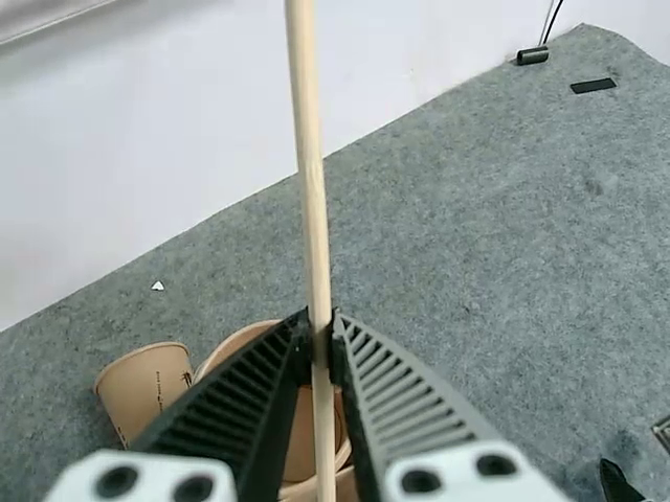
lens-to-paper cup at pixel (140, 387) distance: 329 millimetres
the point at (201, 438) depth (from camera): 86 millimetres
estimated depth of the point at (429, 221): 472 millimetres
